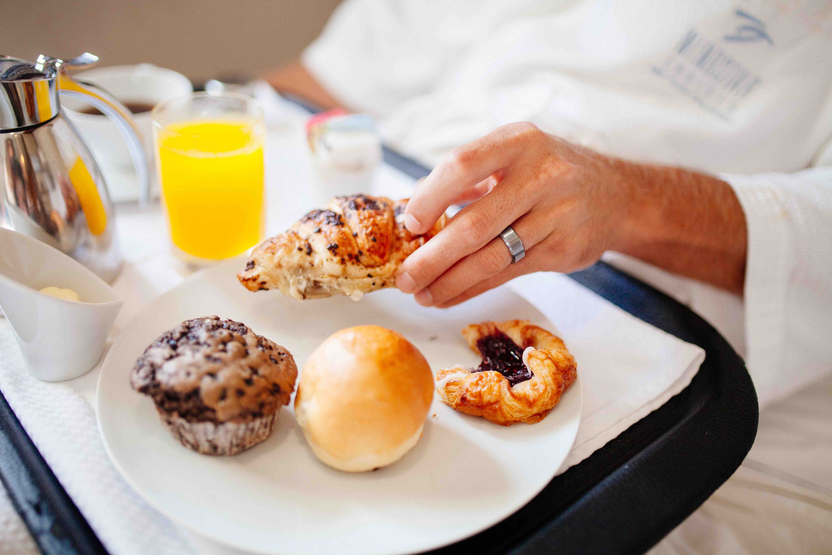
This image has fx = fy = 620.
Tell me: the coffee cup at (139, 101) or the glazed bread roll at (363, 398), which is nearer the camera?
That would be the glazed bread roll.
Figure out whether the white napkin at (614, 352) or the chocolate chip muffin at (216, 384) is nearer the camera.
I'd say the chocolate chip muffin.
how far the glazed bread roll at (363, 398) from the white napkin at (614, 352)
Looks like 6.1 inches.
